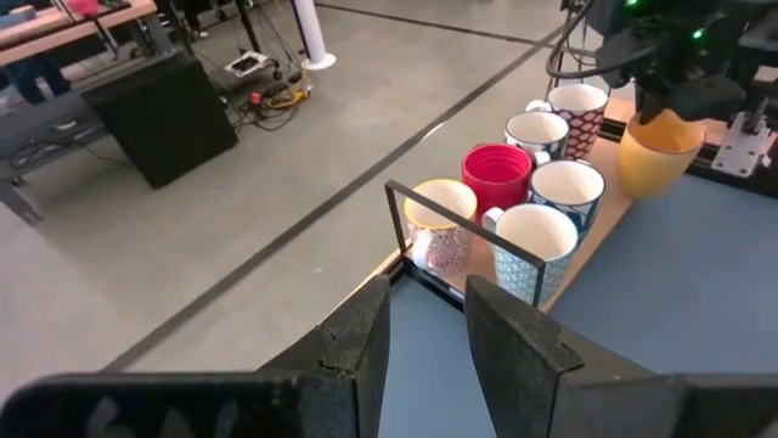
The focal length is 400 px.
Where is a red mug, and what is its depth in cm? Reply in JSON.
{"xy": [495, 164], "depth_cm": 53.8}
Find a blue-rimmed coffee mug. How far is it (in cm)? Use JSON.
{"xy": [565, 181], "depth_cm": 46.6}
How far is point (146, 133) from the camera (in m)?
2.218
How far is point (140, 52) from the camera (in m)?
2.760
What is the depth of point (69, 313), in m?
1.805
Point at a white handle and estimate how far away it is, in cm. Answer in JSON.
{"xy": [419, 248], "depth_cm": 44.4}
